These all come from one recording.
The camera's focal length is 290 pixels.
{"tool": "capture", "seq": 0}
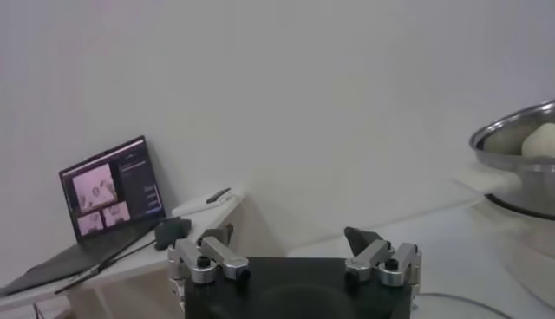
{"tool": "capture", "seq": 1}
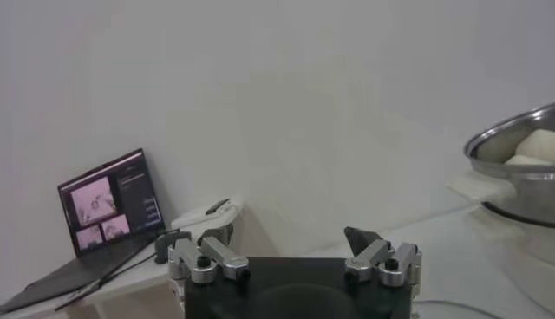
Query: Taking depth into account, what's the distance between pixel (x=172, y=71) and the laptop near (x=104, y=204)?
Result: 18.2 inches
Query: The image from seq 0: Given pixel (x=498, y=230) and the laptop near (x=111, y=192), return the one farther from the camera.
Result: The laptop near (x=111, y=192)
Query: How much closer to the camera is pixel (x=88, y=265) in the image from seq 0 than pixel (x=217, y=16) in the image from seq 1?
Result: 4.9 inches
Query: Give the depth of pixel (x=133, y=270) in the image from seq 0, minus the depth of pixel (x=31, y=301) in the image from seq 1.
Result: -4.9 inches
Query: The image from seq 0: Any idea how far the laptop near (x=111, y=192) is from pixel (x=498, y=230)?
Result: 37.3 inches
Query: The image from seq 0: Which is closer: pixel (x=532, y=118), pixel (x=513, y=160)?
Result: Pixel (x=513, y=160)
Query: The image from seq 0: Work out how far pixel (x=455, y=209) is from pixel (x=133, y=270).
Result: 27.9 inches
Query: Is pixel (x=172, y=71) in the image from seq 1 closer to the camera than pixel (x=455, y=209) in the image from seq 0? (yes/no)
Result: No
